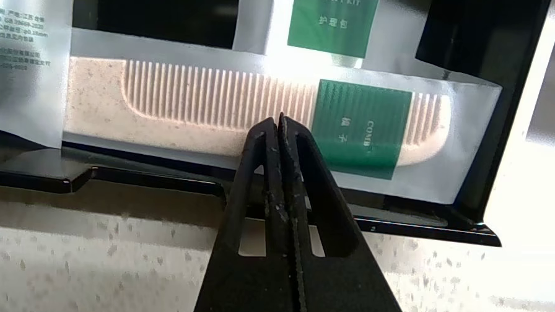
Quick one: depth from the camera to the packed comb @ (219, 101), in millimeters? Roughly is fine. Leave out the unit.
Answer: 133
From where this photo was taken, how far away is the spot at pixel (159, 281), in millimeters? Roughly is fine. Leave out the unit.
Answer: 178
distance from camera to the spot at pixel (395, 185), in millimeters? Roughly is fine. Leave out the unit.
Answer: 139
